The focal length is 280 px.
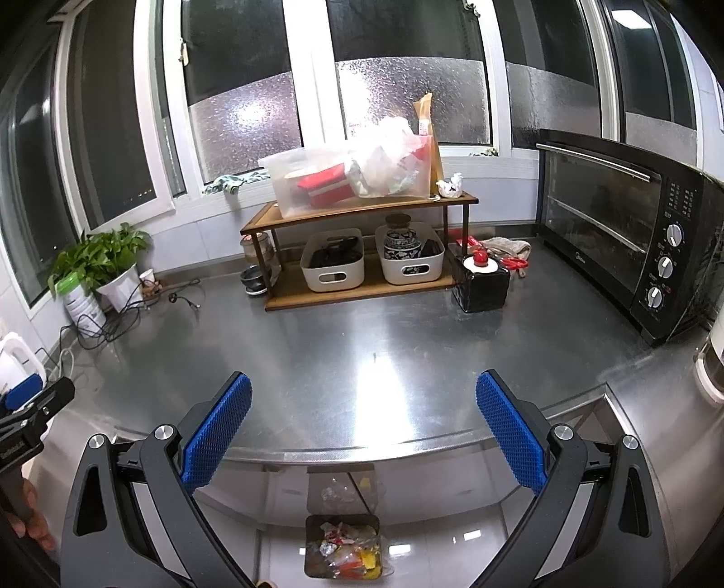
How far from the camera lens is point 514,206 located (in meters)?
0.734

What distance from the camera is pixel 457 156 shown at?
65.9cm

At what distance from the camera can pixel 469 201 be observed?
49.4cm

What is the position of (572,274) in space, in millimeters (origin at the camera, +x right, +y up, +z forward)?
(545, 60, 565)

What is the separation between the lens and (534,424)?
0.227 ft

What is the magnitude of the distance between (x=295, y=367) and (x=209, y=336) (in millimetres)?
245

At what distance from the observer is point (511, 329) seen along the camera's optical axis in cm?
45.4

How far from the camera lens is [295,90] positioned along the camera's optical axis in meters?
0.568

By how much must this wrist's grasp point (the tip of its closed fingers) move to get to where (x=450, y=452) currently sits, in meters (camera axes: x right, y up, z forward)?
(0.111, -0.158, 0.170)

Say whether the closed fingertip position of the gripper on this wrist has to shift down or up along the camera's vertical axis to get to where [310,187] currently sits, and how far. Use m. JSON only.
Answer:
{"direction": "up", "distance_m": 0.248}

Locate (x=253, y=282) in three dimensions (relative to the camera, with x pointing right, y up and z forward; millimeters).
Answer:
(-259, 36, 636)

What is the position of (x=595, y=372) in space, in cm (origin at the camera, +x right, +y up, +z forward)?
(38.9, -12.5, 32.8)

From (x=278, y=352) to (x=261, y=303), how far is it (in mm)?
188

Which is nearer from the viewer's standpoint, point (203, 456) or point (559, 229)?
point (203, 456)

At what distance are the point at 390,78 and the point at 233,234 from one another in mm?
629

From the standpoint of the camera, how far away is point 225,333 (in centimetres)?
55.2

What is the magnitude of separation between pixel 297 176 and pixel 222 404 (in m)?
0.512

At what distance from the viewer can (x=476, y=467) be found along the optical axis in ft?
1.400

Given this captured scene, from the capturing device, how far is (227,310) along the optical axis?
62.6cm

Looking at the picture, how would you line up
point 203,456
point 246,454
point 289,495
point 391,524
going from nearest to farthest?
point 203,456, point 246,454, point 289,495, point 391,524

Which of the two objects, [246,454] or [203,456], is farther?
[246,454]

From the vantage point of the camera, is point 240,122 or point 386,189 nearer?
point 386,189

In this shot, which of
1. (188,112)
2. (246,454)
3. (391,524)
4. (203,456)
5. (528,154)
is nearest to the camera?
(203,456)

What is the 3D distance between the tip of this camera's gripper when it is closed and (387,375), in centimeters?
30.0

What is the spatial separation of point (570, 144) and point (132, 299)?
1.393 meters

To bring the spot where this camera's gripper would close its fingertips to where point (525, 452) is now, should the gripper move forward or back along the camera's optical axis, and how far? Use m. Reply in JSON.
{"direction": "back", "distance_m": 0.065}

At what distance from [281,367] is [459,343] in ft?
1.003
